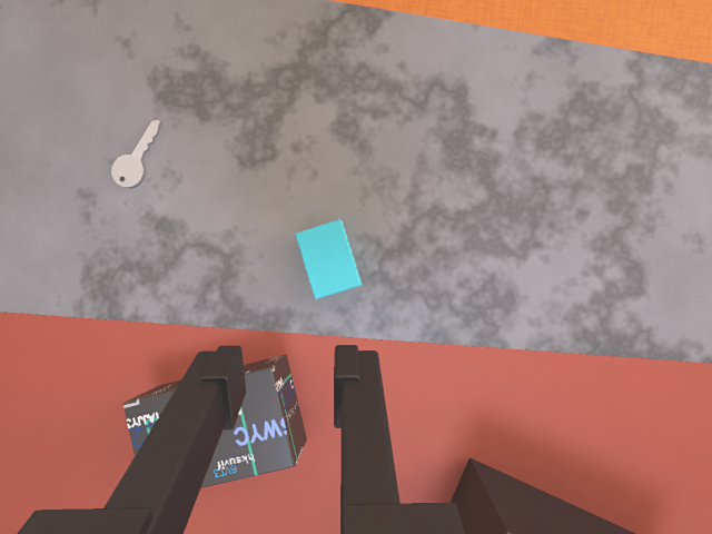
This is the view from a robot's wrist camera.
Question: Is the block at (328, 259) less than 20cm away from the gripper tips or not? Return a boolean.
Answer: True

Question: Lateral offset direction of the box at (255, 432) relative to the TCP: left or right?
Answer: left

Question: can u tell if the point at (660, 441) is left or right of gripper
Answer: right

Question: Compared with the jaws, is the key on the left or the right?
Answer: left

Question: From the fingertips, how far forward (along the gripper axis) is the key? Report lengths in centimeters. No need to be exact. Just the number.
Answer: 16

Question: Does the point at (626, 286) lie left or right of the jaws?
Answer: right

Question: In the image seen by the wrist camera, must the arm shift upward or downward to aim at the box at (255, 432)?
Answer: down

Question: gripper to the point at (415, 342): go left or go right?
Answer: right

